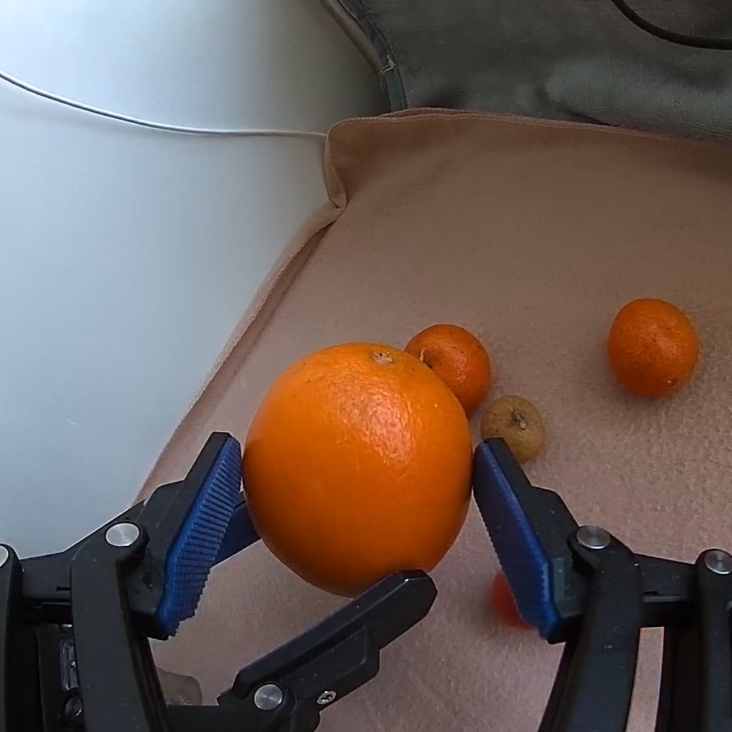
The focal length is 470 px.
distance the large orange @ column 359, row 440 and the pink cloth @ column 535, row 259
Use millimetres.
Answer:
154
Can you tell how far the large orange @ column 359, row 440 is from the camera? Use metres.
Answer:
0.101
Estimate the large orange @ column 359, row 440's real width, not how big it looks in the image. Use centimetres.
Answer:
5.9
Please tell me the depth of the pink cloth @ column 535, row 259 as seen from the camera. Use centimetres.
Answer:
21.3
